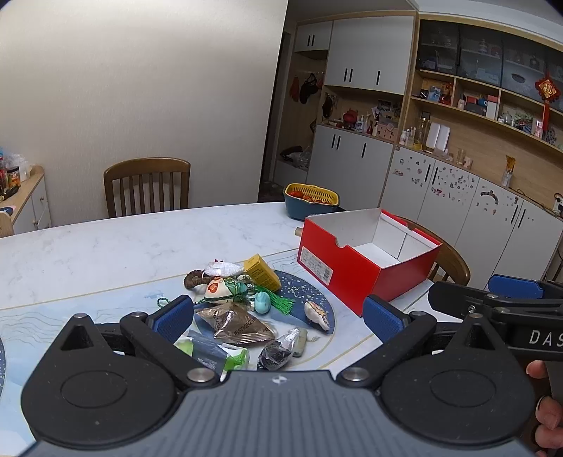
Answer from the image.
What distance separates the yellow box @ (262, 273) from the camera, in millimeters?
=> 461 mm
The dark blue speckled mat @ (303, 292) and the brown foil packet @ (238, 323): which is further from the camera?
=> the dark blue speckled mat
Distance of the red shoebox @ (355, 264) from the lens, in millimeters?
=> 454 mm
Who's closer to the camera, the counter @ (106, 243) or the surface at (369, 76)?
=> the counter @ (106, 243)
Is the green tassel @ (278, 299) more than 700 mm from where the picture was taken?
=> no
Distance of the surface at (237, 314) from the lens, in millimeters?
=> 370 mm
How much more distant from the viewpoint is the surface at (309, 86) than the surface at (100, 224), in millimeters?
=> 2434 mm
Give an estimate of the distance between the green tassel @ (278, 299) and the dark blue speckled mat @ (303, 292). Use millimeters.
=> 65 mm
